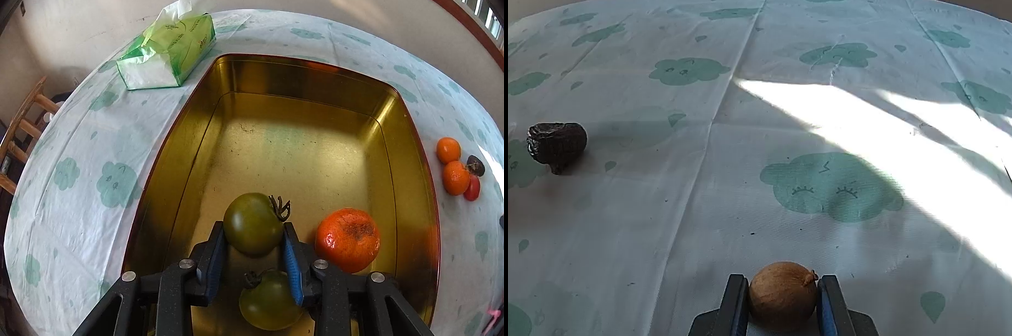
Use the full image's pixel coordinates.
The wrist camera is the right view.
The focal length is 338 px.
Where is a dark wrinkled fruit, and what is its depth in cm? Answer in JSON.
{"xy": [557, 146], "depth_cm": 15.8}
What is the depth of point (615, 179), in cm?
16.8
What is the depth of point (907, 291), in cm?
12.8
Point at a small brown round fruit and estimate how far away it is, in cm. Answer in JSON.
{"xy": [782, 303], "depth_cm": 10.7}
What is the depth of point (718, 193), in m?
0.16
